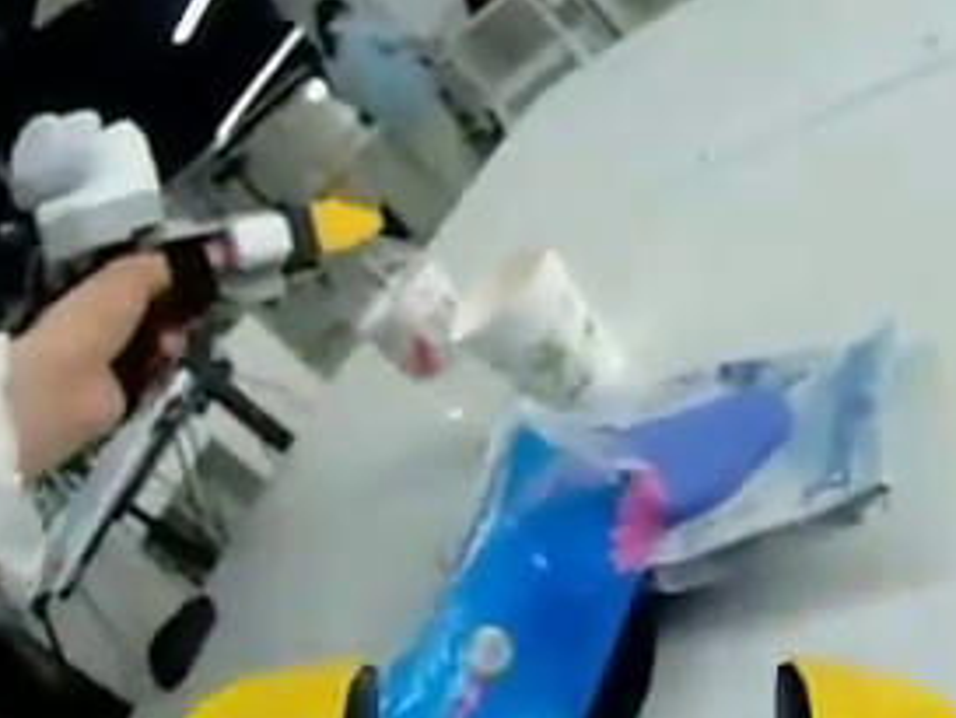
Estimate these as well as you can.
the cup @ (530, 323), width
(Unit: cm) Just the number.
5.6

longest dimension the cup @ (530, 323)
(Unit: cm) Just the number.
8.8

How far does the cup @ (530, 323) lie from the point of view of this shot, in cm? Just the number.
38.9

